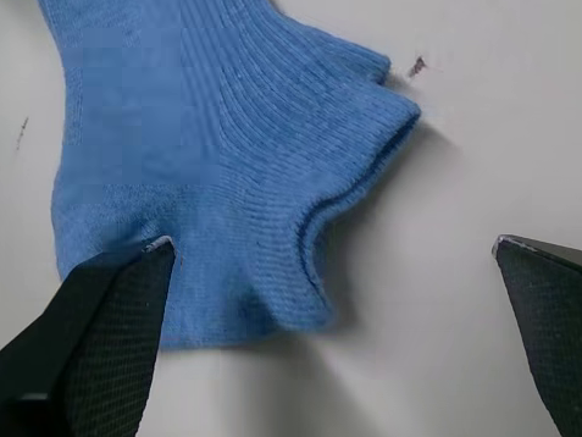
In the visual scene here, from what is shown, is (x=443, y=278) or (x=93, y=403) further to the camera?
(x=443, y=278)

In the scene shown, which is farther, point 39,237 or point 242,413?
point 39,237

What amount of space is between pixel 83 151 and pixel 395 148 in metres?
0.098

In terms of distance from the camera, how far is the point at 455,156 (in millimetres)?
111

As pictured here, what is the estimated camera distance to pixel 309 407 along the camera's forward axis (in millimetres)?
108

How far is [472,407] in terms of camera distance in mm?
96

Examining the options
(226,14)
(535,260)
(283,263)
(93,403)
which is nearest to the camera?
(93,403)

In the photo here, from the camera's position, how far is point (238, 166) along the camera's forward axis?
0.407 feet

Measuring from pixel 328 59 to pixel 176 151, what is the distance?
0.051 meters

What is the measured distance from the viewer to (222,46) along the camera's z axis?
0.469ft

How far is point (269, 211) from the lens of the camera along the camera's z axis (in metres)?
0.112

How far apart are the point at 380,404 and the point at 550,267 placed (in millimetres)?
47

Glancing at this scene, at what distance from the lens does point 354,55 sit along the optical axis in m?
0.120

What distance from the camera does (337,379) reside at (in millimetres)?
108

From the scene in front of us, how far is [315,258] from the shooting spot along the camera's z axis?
0.349ft

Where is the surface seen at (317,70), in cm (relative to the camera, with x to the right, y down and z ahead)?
(0.7, -3.8, 12.1)

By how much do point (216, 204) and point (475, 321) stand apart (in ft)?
0.223

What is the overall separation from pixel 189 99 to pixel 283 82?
0.110 ft

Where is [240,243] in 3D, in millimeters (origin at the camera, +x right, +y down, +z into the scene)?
(-12, 6, 115)

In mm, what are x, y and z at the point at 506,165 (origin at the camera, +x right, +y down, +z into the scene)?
(49, -12, 107)

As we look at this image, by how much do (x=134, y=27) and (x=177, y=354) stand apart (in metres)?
0.114

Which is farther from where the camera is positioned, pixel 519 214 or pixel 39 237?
pixel 39 237

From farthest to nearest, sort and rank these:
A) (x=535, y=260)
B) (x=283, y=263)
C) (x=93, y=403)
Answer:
(x=283, y=263)
(x=535, y=260)
(x=93, y=403)
